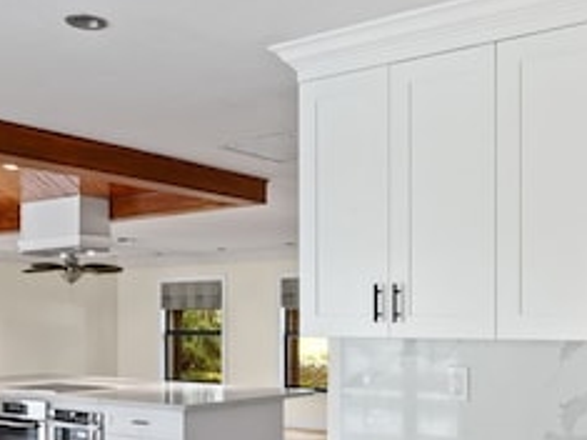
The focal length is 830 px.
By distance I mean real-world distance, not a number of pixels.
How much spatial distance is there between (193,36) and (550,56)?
1245mm

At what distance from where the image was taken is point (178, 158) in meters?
5.22

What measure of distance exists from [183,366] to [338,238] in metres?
10.00

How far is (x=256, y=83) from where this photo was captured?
3.63 m

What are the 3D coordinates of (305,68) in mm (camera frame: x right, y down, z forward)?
(56, -552, 3194)

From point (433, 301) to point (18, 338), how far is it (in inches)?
408

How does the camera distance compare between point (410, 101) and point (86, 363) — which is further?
point (86, 363)

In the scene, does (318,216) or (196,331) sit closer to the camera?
(318,216)

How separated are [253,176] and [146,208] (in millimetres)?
1214

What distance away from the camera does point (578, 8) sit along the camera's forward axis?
2.57 meters

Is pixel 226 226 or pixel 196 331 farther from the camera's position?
pixel 196 331

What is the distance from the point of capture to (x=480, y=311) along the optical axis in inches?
106

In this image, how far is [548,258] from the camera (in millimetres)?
2566

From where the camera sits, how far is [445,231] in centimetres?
280

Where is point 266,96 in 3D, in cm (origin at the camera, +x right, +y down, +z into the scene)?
(-11, -54, 382)

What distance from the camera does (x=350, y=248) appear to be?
304 centimetres

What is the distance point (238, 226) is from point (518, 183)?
5260 millimetres

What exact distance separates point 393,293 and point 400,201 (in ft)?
1.07

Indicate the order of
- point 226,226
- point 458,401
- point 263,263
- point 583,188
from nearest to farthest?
point 583,188 < point 458,401 < point 226,226 < point 263,263

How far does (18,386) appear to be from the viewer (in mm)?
7030

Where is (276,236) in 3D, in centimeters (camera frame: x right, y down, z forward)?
(-16, 19, 877)

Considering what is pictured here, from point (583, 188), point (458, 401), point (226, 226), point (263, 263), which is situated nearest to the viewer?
point (583, 188)

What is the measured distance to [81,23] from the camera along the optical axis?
9.78ft
